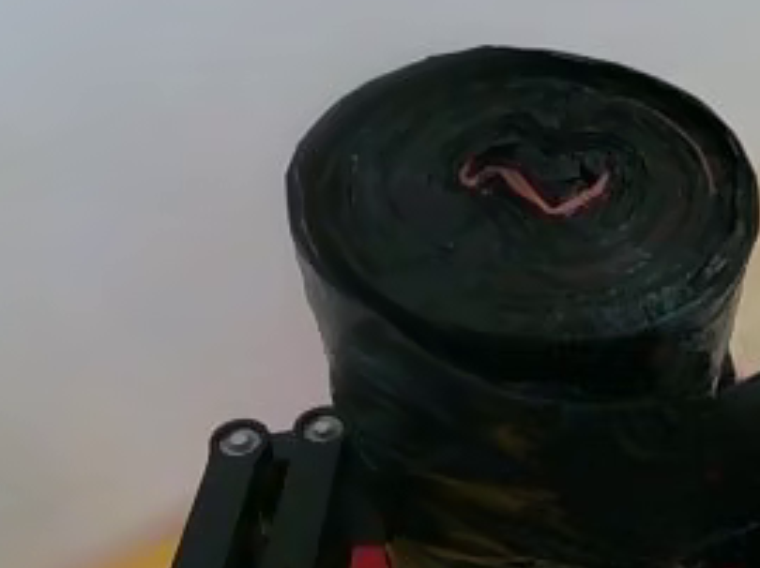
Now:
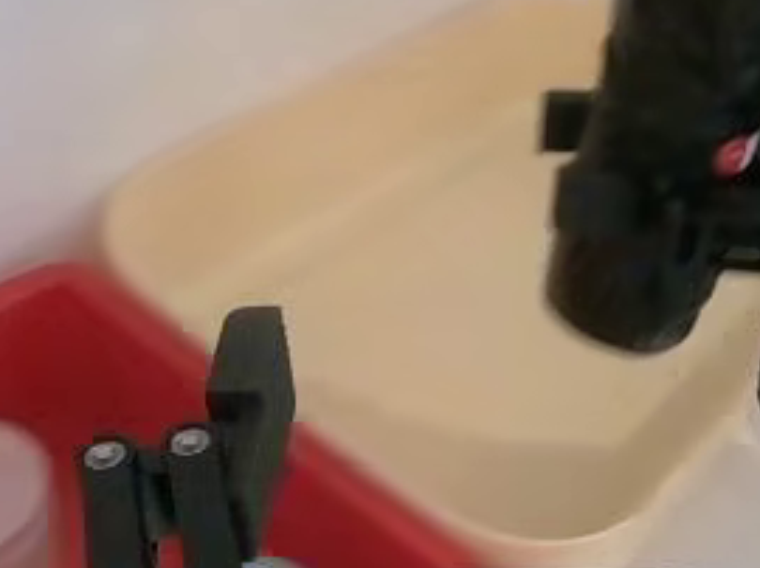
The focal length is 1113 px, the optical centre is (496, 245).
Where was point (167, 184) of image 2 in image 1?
hidden
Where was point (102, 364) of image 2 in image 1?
hidden
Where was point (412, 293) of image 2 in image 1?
out of view
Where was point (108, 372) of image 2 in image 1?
hidden
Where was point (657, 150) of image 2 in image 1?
moved
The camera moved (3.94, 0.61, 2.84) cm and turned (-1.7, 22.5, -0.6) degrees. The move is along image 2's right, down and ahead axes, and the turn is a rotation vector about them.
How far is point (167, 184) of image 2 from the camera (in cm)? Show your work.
Match in image 1: hidden, so can't triangulate
Depth ≈ 48.5 cm
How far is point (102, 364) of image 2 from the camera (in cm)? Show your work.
Match in image 1: hidden, so can't triangulate
Depth ≈ 43.4 cm
